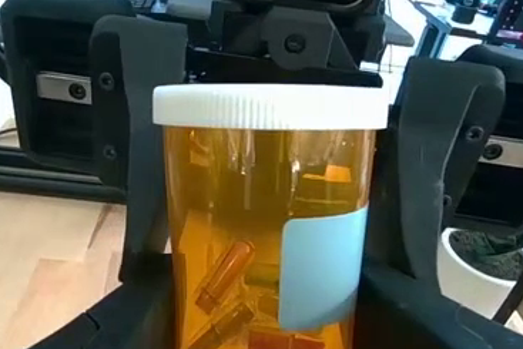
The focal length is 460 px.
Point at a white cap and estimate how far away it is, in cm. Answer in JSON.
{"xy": [203, 106], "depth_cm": 8.0}
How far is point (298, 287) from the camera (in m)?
0.08
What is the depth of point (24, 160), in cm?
58.9
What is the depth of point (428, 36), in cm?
222.1
